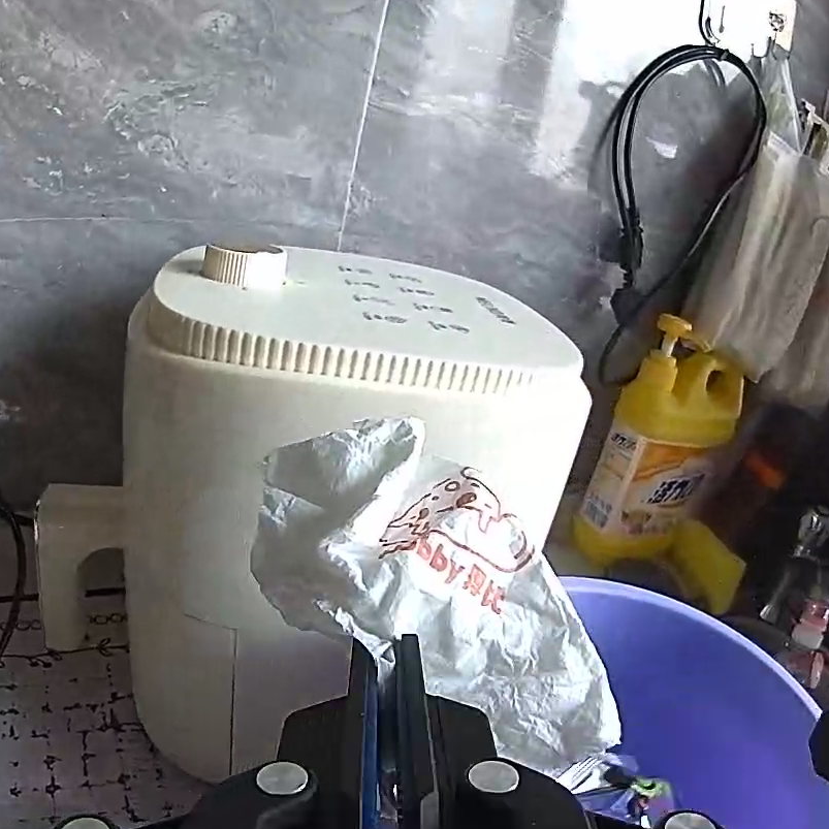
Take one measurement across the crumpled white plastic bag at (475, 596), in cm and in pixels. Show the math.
Physical span ~ 9.2 cm
Edge pixels: (265, 468), (607, 676)
Span in pixels = sqrt((607 - 265)**2 + (676 - 468)**2) = 400 px
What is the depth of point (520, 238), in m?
0.453
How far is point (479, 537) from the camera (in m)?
0.138
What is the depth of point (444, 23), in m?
0.341
